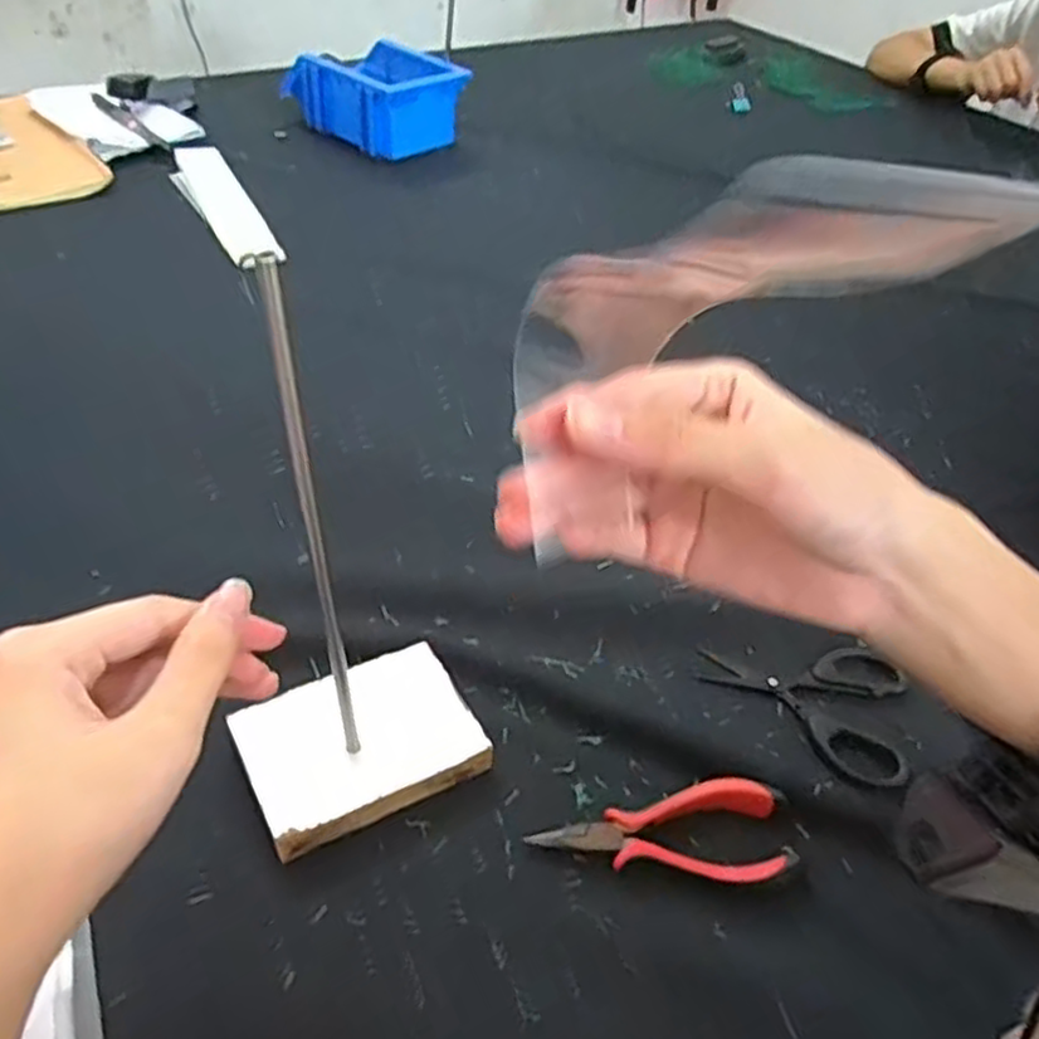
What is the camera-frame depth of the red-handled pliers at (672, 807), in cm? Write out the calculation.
Edge pixels: (538, 847), (789, 849)
Real size across the view: about 11.2 cm
Size in pixels = sqrt((789 - 538)^2 + (849 - 847)^2) = 251 px
Focal length: about 820 px
Depth = focal length * real size / size in pixels = 820 * 11.2 / 251 = 36.6 cm
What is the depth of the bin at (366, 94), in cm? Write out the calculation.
Edge pixels: (282, 80), (456, 136)
Real size across the view: about 20.4 cm
Size in pixels = sqrt((456 - 282)^2 + (136 - 80)^2) = 183 px
Depth = focal length * real size / size in pixels = 820 * 20.4 / 183 = 91.4 cm
